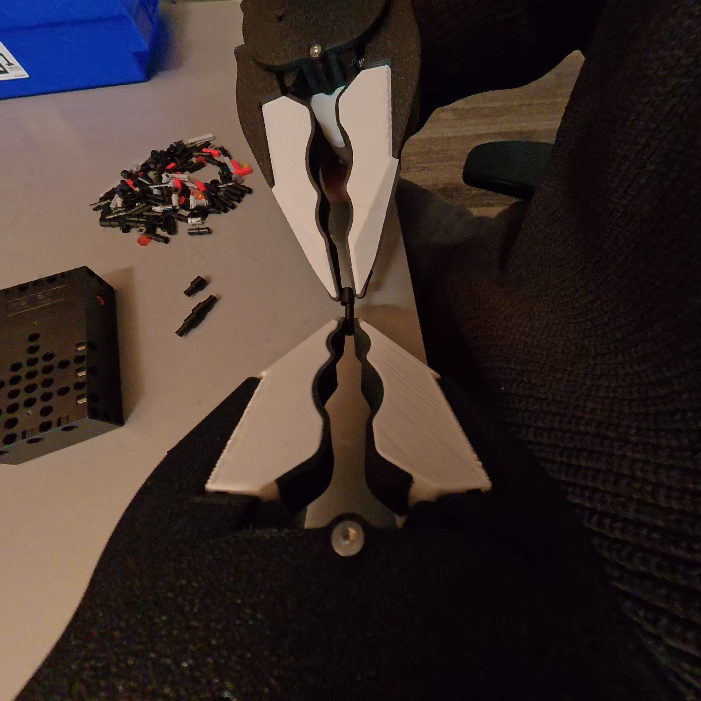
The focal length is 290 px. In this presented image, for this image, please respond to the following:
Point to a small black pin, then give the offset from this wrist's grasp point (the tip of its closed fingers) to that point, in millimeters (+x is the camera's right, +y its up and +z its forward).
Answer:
(347,308), offset (-2, 8, 2)

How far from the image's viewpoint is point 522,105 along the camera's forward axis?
1551mm

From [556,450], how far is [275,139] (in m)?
0.19

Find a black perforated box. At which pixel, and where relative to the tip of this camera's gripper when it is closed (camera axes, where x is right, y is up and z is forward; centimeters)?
[49, 364], offset (-16.3, -2.2, 0.7)

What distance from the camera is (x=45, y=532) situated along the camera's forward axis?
0.15 meters

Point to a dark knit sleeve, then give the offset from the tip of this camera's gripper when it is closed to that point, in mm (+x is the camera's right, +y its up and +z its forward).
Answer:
[569, 341], offset (99, -10, -20)

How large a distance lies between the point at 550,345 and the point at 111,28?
0.47 m

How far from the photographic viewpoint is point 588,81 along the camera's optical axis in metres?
0.15

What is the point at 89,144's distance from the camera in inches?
11.16

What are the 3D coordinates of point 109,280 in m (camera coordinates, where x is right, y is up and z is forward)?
(-0.175, 0.051, 0.213)

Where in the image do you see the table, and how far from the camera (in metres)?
(226, 343), 0.190 metres

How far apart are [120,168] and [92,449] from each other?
25.3 centimetres

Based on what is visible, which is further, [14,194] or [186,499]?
[14,194]

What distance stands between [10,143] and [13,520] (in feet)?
1.17

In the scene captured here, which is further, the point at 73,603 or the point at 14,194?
the point at 14,194

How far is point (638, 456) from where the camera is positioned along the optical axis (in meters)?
0.10

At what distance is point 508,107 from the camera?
155.0cm

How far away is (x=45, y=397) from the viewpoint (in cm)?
15.4

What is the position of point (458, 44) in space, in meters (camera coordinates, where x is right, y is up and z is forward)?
(0.078, 0.219, 0.211)

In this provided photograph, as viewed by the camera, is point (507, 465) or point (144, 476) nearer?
point (507, 465)

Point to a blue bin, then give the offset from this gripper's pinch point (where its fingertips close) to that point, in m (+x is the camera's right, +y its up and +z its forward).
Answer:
(72,41), offset (-0.273, 0.289, 0.136)

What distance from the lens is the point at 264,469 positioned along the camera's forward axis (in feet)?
0.22
